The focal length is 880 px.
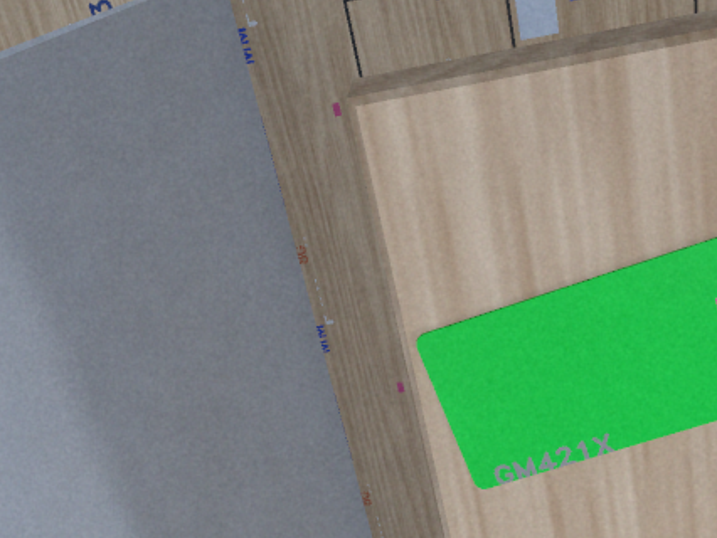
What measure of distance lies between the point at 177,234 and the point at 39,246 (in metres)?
0.179

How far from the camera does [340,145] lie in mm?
874

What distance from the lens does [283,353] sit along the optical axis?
2.606 ft

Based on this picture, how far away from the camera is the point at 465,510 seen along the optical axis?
26.0 cm

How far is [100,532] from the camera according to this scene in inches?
16.09

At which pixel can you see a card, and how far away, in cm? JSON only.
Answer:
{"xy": [598, 365], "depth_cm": 23.7}

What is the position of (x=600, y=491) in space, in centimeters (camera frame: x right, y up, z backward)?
(7.1, -6.5, -25.5)

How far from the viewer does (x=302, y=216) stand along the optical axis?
906 mm

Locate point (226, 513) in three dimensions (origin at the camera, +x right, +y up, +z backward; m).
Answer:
(-0.085, -0.158, -0.576)

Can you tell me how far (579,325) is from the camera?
0.764 feet

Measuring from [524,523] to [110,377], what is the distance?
254 millimetres

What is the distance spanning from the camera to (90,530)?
1.313ft

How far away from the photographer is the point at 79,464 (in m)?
0.402
